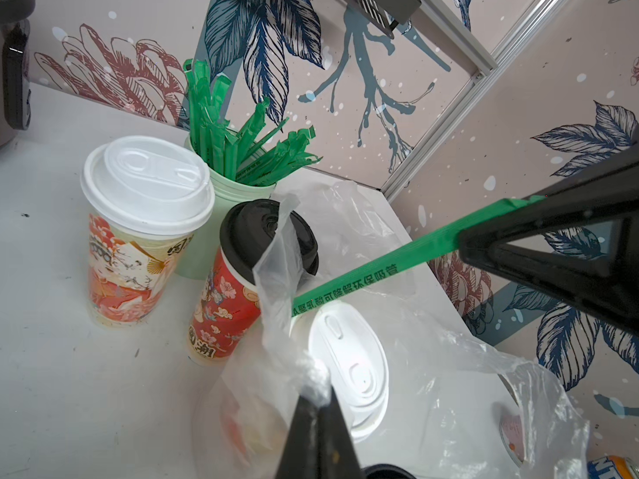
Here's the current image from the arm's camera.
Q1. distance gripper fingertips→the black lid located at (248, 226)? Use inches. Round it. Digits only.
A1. 6

